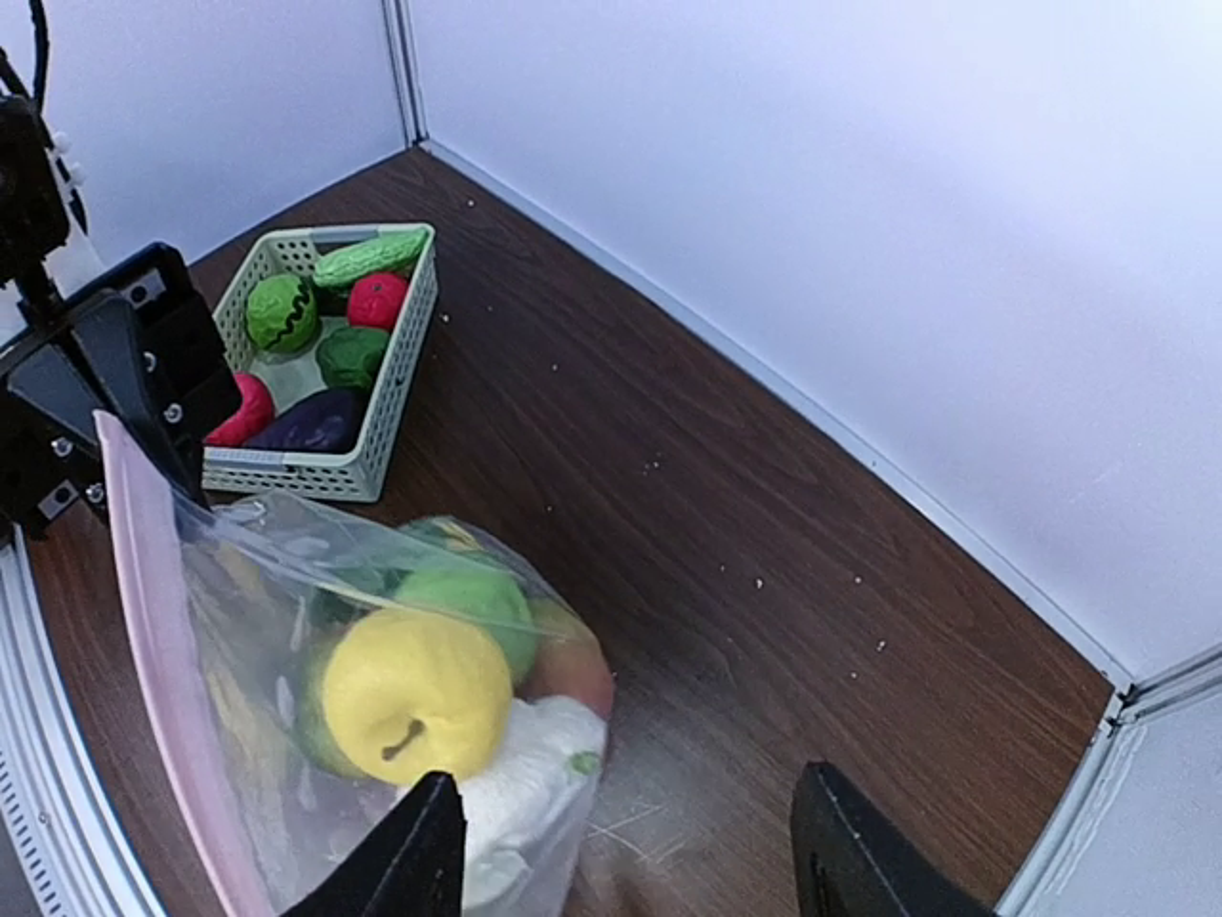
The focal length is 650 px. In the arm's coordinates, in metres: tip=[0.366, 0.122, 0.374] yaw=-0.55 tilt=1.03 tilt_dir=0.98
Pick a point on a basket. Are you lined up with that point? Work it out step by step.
Basket: at (354, 476)
Spot straight below the gripper: (595, 841)
Gap right in the picture ≈ -0.195 m
Gap up in the picture ≈ 0.258 m
Picture right, in the arm's axes = (cos(yaw), sin(yaw)) = (cos(-0.55), sin(-0.55)) = (0.853, -0.523)
Picture up, in the arm's axes = (-sin(yaw), cos(yaw)) = (0.523, 0.853)
Move = gap right · picture right + gap up · picture up = -0.195 · (0.853, -0.523) + 0.258 · (0.523, 0.853) = (-0.031, 0.322) m
Goal = tip + move = (0.366, 0.122) + (-0.031, 0.322) = (0.335, 0.444) m
Length of the move = √((-0.031)² + 0.322²) = 0.323 m
Lined up (within 0.02 m)? 0.323 ≥ 0.02, so no
